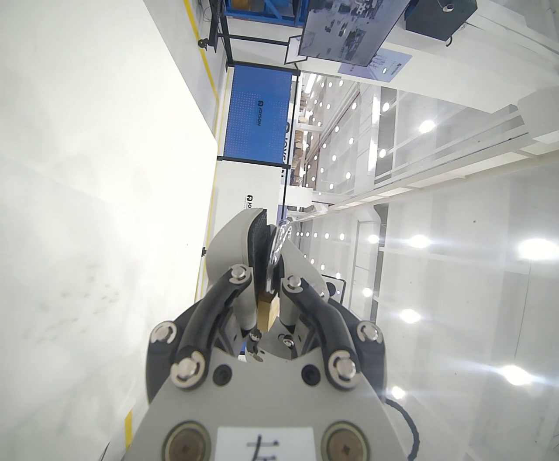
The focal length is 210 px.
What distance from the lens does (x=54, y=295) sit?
6.72 inches

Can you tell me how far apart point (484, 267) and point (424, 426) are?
5533mm

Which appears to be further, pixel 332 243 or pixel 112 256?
pixel 332 243

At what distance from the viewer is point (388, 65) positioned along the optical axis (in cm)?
272.6

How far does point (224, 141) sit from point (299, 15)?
1.704 m

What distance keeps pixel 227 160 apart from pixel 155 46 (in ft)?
9.889

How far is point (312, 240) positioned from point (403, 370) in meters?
6.470

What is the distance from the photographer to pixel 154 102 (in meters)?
0.279

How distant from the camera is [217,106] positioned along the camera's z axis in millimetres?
2845

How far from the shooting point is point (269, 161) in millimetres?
3131

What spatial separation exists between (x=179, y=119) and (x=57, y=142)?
250 mm

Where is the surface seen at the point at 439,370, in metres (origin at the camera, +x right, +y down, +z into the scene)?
(5.140, 4.303, 5.975)

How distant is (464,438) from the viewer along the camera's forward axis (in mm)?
4966

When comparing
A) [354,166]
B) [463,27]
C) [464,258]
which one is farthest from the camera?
[354,166]

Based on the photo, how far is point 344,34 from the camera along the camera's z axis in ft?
6.320

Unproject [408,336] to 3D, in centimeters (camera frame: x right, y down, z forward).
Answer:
(477.1, 370.9, 704.3)

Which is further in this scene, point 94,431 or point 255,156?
point 255,156

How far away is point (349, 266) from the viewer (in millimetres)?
9321

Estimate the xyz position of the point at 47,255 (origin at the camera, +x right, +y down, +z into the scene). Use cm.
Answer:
(-18.5, 2.0, 16.0)

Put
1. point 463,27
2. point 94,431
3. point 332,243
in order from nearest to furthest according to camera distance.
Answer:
point 94,431 < point 463,27 < point 332,243

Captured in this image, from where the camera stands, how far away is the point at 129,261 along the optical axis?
0.930 feet

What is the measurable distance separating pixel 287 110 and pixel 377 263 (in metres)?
7.620
